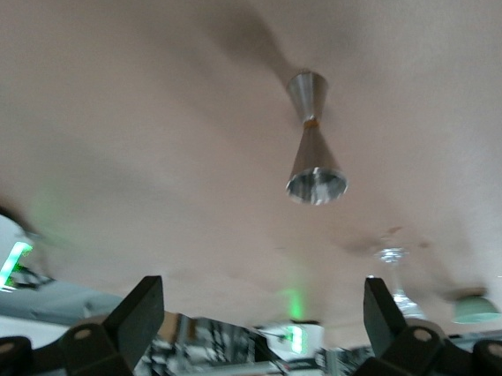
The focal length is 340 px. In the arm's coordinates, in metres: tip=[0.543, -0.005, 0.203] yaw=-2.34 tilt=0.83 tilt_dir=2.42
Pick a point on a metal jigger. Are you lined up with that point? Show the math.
Metal jigger: at (318, 182)
Spot straight below the gripper: (259, 47)
Error right in the image ≈ 0.044 m
Error up in the image ≈ -0.061 m
Image right, in the arm's axes = (cos(yaw), sin(yaw)) = (cos(-2.34), sin(-2.34)) = (-0.696, -0.718)
Image up, in the arm's axes = (-sin(yaw), cos(yaw)) = (0.718, -0.696)
Move = error right × image right + error up × image up = 0.044 × (-0.696, -0.718) + (-0.061) × (0.718, -0.696) = (-0.074, 0.011) m
Target = tip + move = (0.543, -0.005) + (-0.074, 0.011) = (0.469, 0.006) m
Length of the move = √((-0.074)² + 0.011²) = 0.075 m
Lined up (within 0.02 m)? 0.075 ≥ 0.02, so no
